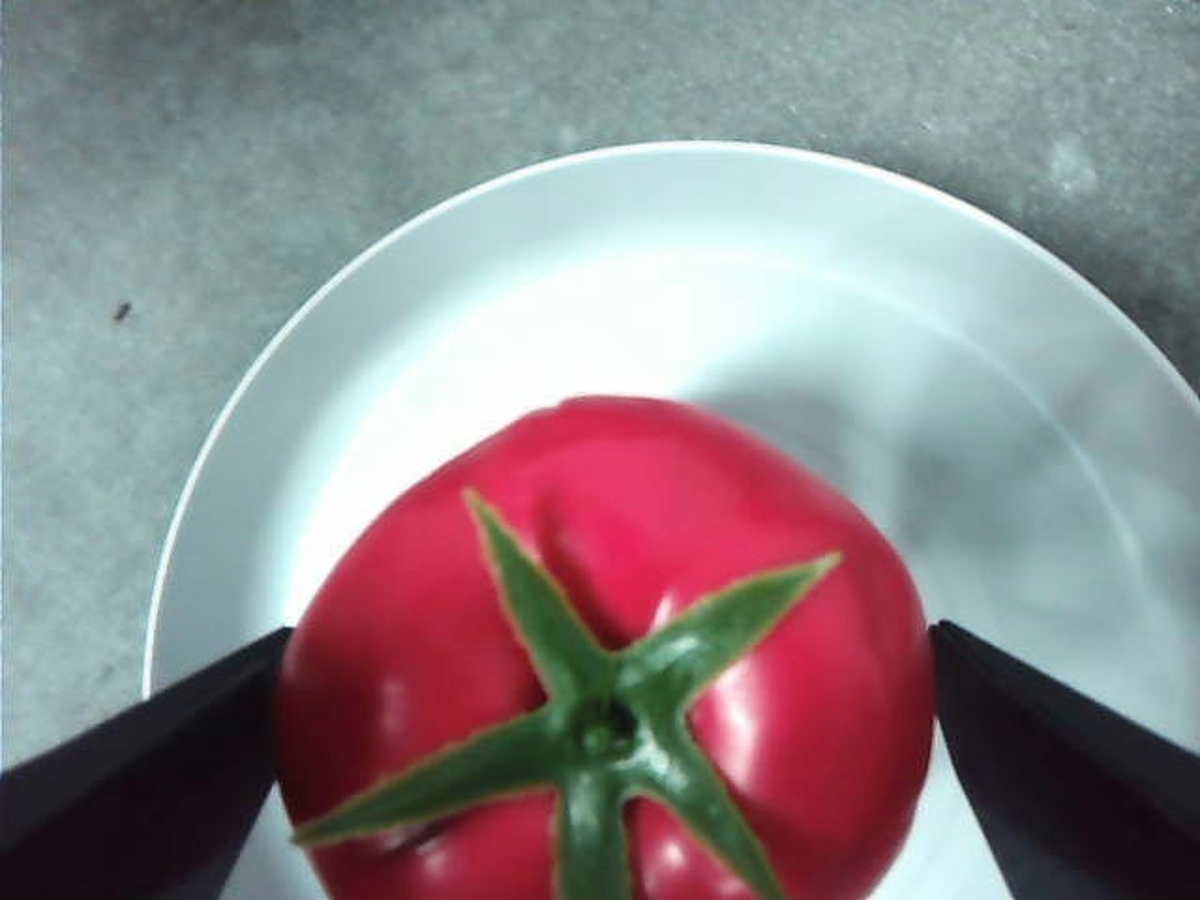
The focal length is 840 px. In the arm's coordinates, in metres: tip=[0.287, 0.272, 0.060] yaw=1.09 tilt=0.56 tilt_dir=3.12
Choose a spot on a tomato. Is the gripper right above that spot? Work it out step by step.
Tomato: at (619, 617)
Going straight down, the gripper lands at: (621, 650)
Error right in the image ≈ 0.010 m
Error up in the image ≈ 0.007 m
Image right, in the arm's axes = (cos(yaw), sin(yaw)) = (cos(1.09), sin(1.09)) = (0.462, 0.887)
Image up, in the arm's axes = (-sin(yaw), cos(yaw)) = (-0.887, 0.462)
Move = error right · image right + error up · image up = 0.010 · (0.462, 0.887) + 0.007 · (-0.887, 0.462) = (-0.002, 0.012) m
New position = tip + move = (0.287, 0.272) + (-0.002, 0.012) = (0.285, 0.284) m
Length of the move = √((-0.002)² + 0.012²) = 0.012 m
Lined up (within 0.02 m)? 0.012 < 0.02, so yes
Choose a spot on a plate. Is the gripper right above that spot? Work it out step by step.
Plate: at (377, 282)
Going straight down, the gripper lands at: (621, 650)
Error right in the image ≈ -0.050 m
Error up in the image ≈ 0.063 m
Image right, in the arm's axes = (cos(yaw), sin(yaw)) = (cos(1.09), sin(1.09)) = (0.462, 0.887)
Image up, in the arm's axes = (-sin(yaw), cos(yaw)) = (-0.887, 0.462)
Move = error right · image right + error up · image up = -0.050 · (0.462, 0.887) + 0.063 · (-0.887, 0.462) = (-0.079, -0.015) m
New position = tip + move = (0.287, 0.272) + (-0.079, -0.015) = (0.208, 0.257) m
Length of the move = √((-0.079)² + (-0.015)²) = 0.080 m
Lined up (within 0.02 m)? 0.080 ≥ 0.02, so no
